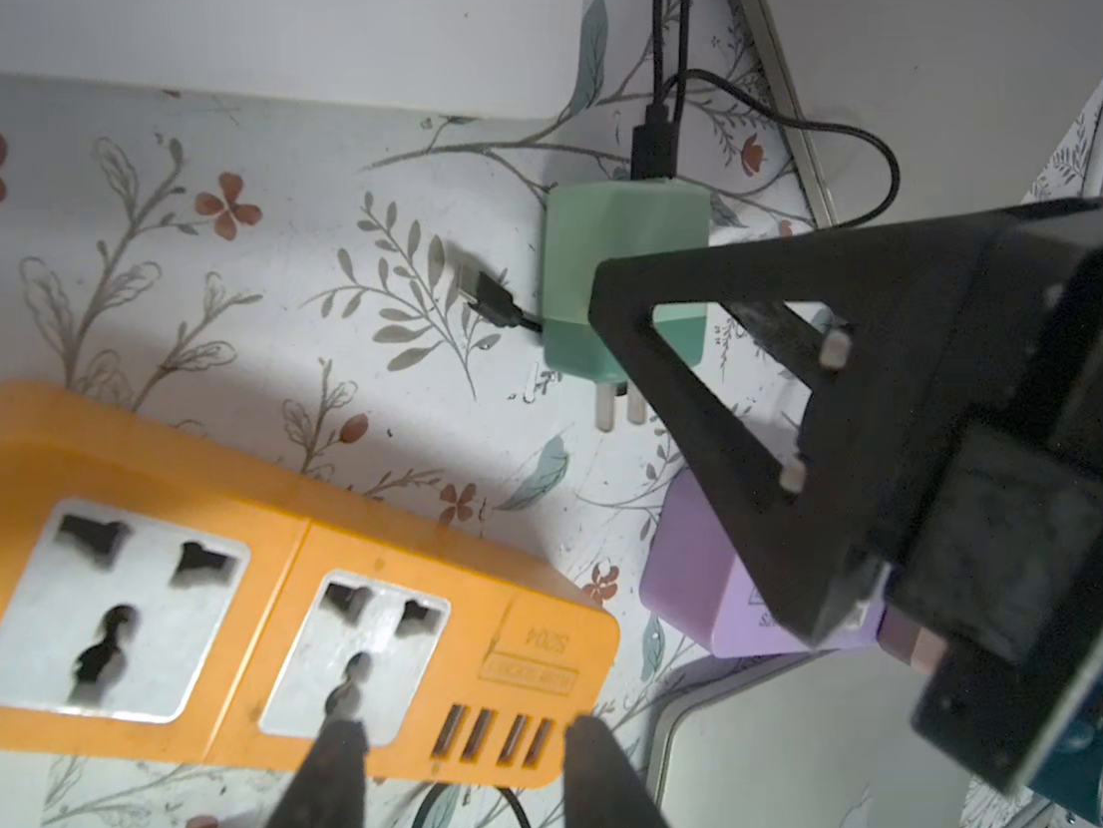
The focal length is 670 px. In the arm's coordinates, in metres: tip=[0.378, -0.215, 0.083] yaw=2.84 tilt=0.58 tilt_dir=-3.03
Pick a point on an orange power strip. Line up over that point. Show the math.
Orange power strip: pixel (231, 579)
Spot straight below the gripper: (360, 589)
Gap right in the picture ≈ -0.024 m
Gap up in the picture ≈ 0.009 m
Picture right, in the arm's axes = (cos(yaw), sin(yaw)) = (cos(2.84), sin(2.84)) = (-0.955, 0.297)
Picture up, in the arm's axes = (-sin(yaw), cos(yaw)) = (-0.297, -0.955)
Move = gap right × picture right + gap up × picture up = -0.024 × (-0.955, 0.297) + 0.009 × (-0.297, -0.955) = (0.020, -0.016) m
New position = tip + move = (0.378, -0.215) + (0.020, -0.016) = (0.398, -0.231) m
Length of the move = √(0.020² + (-0.016)²) = 0.026 m
Lined up already (within 0.02 m)? 0.026 ≥ 0.02, so no
